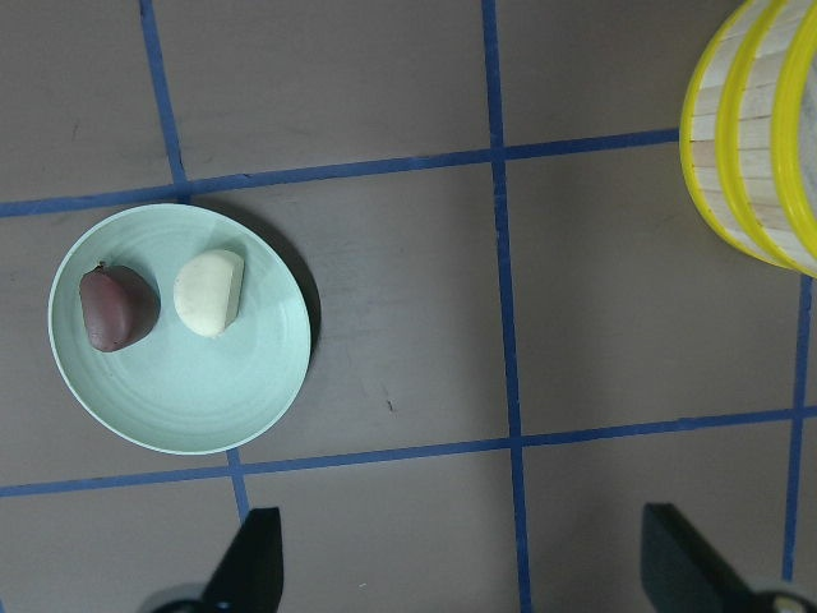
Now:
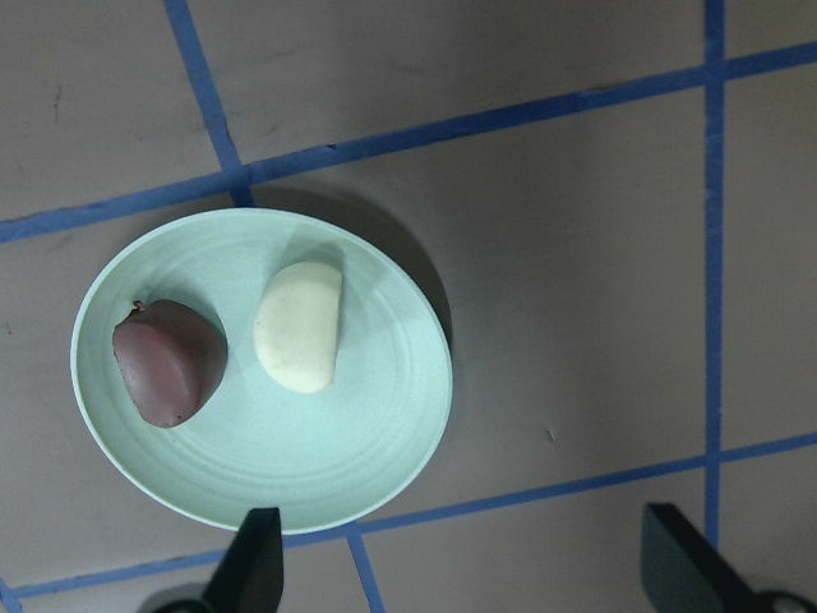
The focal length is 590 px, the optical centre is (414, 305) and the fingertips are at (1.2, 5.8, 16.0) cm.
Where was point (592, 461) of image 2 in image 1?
[425, 433]
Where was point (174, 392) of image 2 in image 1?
[114, 324]
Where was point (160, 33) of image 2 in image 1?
[147, 95]
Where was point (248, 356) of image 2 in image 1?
[172, 313]
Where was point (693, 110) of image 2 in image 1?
[485, 177]
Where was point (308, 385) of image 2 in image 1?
[206, 328]
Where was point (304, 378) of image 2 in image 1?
[204, 323]
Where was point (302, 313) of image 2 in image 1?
[207, 276]
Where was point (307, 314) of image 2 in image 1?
[210, 277]
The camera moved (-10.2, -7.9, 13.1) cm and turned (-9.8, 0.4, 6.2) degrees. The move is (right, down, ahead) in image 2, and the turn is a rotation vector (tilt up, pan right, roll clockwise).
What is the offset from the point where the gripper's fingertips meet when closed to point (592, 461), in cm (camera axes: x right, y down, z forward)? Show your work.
Match in image 1: (425, 433)
Lens distortion: small
Corrected for the turn = (425, 433) rotated by (9.8, -0.4, -6.2) degrees = (429, 329)
Shift in x = 429 − 592 = -163 px
Pixels from centre = 429 − 414 = 15 px
Depth = (focal length × move right − pixels from centre × move ahead) ÷ shift = (590 × (-10.2) − 15 × 13.1) ÷ (-163) = (-6018 − 196.5) ÷ (-163) = -6214.5 ÷ (-163) = 38.1 cm
Right of the camera = (x − centre x) × depth ÷ focal length = (592 − 414) × 38.1 ÷ 590 = 11.5 cm
Down from the camera = (y − centre y) × depth ÷ focal length = (461 − 305) × 38.1 ÷ 590 = 10.1 cm
From the fingertips = (right, down, depth) − fingertips = (11.5, 10.1, 38.1) − (1.2, 5.8, 16.0) = (10.3, 4.3, 22.1) cm
If I closed now, would that point be between the fingertips? no
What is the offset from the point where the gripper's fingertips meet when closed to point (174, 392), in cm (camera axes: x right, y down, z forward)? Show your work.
Match in image 1: (114, 324)
Lens distortion: small
Corrected for the turn = (114, 324) rotated by (9.8, -0.4, -6.2) degrees = (106, 256)
Shift in y = 256 − 392 = -136 px
Pixels from centre = 256 − 305 = -49 px
Depth = (focal length × move down − pixels from centre × move ahead) ÷ shift = (590 × (-7.9) − (-49) × 13.1) ÷ (-136) = (-4661 − (-641.9)) ÷ (-136) = -4019.1 ÷ (-136) = 29.6 cm
Right of the camera = (x − centre x) × depth ÷ focal length = (174 − 414) × 29.6 ÷ 590 = -12.0 cm
Down from the camera = (y − centre y) × depth ÷ focal length = (392 − 305) × 29.6 ÷ 590 = 4.4 cm
From the fingertips = (right, down, depth) − fingertips = (-12.0, 4.4, 29.6) − (1.2, 5.8, 16.0) = (-13.2, -1.4, 13.6) cm
If I closed now, would that point be between the fingertips? no
